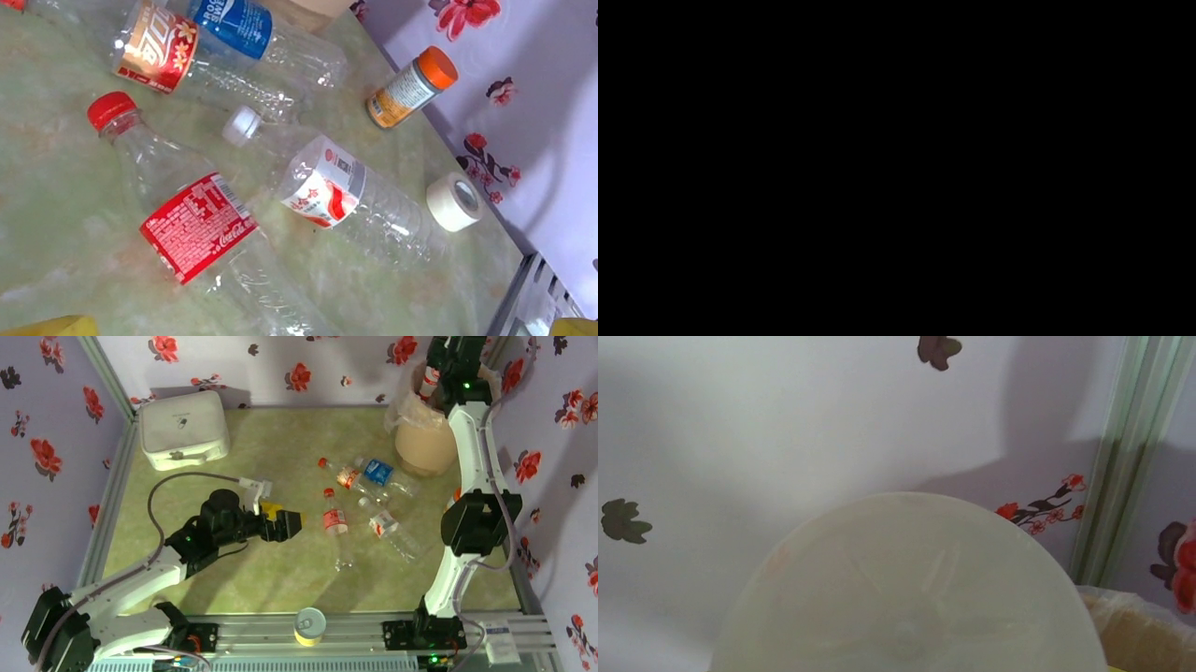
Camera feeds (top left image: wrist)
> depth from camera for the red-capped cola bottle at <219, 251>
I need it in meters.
Approximately 0.267 m.
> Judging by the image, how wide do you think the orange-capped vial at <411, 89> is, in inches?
Approximately 1.9 in.
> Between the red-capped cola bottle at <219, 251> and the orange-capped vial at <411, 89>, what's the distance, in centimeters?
Approximately 34.2 cm.
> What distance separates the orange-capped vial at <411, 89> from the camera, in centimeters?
Approximately 52.8 cm.
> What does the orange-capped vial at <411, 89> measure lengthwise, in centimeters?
Approximately 11.8 cm.
